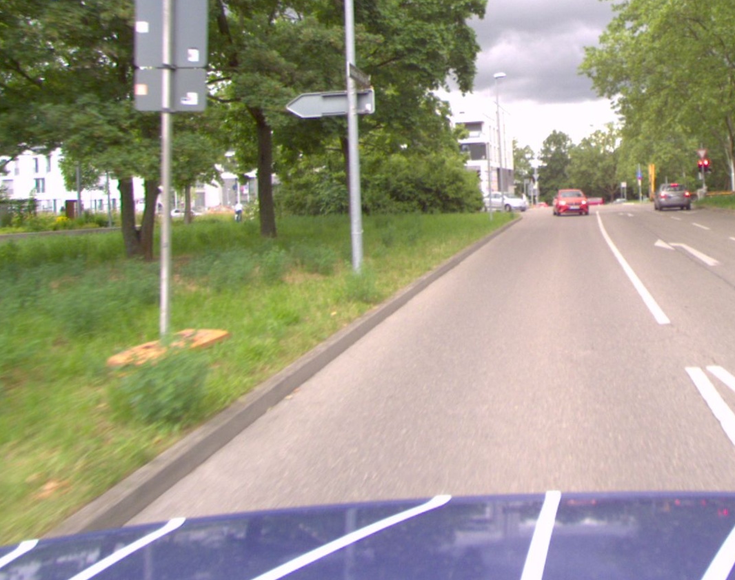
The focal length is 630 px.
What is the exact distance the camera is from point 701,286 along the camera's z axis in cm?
827

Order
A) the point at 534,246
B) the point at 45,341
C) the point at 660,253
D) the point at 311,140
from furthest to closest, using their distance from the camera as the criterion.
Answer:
the point at 534,246, the point at 311,140, the point at 660,253, the point at 45,341

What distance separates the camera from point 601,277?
968cm

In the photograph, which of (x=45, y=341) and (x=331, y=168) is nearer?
(x=45, y=341)

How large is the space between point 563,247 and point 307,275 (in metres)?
6.64

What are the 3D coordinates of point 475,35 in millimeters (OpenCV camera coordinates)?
(2898, -6989, 16612)

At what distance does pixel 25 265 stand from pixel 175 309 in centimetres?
732

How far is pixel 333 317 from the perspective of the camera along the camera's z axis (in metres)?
7.72

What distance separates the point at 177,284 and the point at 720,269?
29.0ft

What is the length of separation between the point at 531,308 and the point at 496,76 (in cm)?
2843

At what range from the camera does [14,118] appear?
1151 centimetres

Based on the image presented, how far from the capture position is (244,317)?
24.8 feet

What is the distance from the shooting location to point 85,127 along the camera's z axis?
9.73 m

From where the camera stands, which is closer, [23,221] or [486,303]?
[486,303]

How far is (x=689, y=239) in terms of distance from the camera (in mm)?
14305

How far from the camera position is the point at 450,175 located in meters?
34.2

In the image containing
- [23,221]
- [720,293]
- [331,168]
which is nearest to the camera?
[720,293]

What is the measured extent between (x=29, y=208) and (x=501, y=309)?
103 ft

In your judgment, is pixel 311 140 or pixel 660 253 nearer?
pixel 660 253

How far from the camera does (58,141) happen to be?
10.4 meters

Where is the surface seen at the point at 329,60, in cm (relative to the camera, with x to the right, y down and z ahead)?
(-64, -400, 1121)

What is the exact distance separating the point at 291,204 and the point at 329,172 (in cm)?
347

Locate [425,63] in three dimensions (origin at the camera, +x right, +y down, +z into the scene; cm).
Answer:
(133, -530, 1452)
